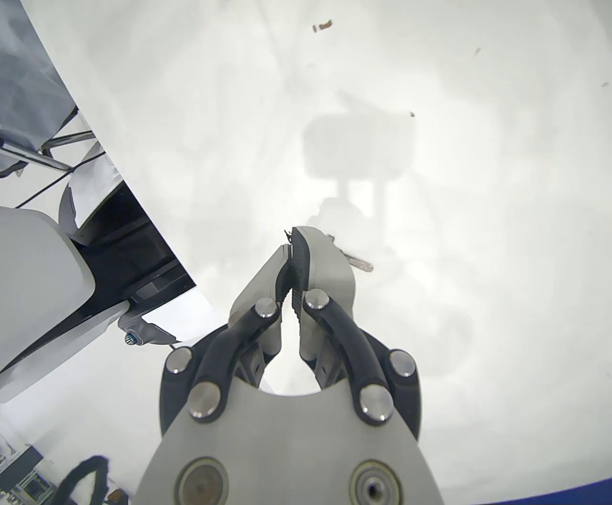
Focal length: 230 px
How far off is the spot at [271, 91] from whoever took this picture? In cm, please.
15.7 cm
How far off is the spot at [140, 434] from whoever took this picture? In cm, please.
188.9 cm
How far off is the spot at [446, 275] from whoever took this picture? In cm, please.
16.8 cm
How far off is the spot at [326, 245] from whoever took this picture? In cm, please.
10.6 cm
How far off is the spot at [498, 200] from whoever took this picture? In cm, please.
14.2 cm
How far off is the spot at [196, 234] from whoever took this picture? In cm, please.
21.5 cm
